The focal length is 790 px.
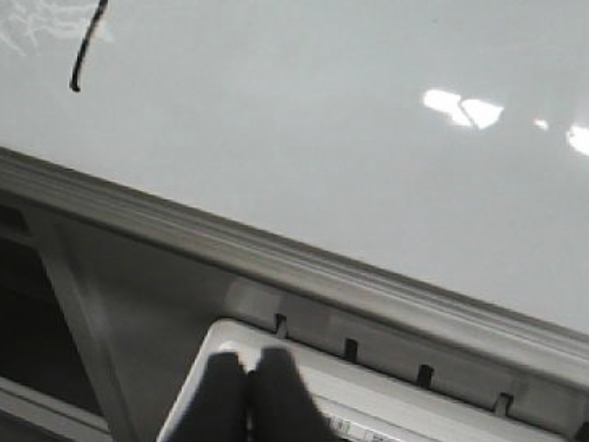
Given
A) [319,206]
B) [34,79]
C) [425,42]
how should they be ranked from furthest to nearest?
[34,79], [319,206], [425,42]

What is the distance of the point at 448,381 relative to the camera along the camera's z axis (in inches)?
16.15

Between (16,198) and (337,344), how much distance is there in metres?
0.184

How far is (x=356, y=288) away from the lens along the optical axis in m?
0.296

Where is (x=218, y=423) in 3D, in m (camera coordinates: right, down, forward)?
(-0.009, 0.023, 0.090)

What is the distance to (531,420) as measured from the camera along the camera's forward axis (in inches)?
16.07

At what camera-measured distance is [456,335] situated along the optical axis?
0.288 m

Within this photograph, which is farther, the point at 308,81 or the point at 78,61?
the point at 78,61

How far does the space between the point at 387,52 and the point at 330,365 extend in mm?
203

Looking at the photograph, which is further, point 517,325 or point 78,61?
point 78,61

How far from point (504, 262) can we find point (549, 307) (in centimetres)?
2.1

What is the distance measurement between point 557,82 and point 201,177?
134 mm

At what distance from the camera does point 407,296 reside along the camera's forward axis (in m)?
0.293

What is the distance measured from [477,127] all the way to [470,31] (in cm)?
3.3

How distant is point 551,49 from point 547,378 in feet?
0.370

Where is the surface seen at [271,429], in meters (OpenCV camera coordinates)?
(-0.003, 0.024, 0.090)

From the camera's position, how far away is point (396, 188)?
0.288m

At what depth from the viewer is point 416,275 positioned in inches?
11.49

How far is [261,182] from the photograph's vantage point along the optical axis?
0.994 feet

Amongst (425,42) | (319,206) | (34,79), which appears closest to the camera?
(425,42)

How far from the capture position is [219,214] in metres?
0.310

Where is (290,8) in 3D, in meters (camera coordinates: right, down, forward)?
(-0.001, -0.078, 0.287)

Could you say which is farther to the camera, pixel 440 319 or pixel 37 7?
pixel 37 7
